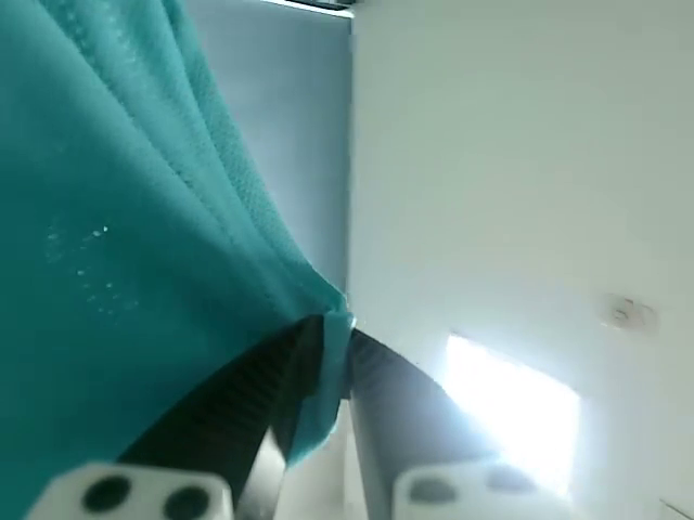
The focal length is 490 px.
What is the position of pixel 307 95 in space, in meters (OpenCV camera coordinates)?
(-0.222, -0.731, 2.173)

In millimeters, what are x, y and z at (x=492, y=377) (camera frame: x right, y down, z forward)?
(487, 422, 1761)

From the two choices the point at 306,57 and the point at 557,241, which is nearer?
the point at 557,241

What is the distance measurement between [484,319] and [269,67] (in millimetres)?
1360

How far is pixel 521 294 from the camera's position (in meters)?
1.600

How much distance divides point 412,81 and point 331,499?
2215 mm

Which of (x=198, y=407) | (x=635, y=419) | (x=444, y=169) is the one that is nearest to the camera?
(x=198, y=407)

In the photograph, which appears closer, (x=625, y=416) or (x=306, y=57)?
(x=625, y=416)

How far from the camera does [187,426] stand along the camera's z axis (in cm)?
9.1

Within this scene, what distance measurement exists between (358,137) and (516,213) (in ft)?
3.166

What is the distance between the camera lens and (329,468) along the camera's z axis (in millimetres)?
2657

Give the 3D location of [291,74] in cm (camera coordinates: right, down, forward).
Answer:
(-28.7, -80.7, 212.3)

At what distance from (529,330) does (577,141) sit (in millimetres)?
616

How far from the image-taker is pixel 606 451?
4.593 ft

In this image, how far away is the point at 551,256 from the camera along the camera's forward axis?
4.825 ft

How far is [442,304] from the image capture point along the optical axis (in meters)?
1.942

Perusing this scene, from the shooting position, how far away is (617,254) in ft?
4.246

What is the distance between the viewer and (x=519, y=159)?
58.69 inches

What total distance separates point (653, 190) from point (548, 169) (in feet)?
0.993

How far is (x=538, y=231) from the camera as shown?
1.490 metres

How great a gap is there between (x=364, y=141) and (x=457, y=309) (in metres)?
0.875

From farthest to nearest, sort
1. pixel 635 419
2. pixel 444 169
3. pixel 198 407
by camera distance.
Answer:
pixel 444 169 → pixel 635 419 → pixel 198 407

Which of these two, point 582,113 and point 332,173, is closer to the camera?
point 582,113
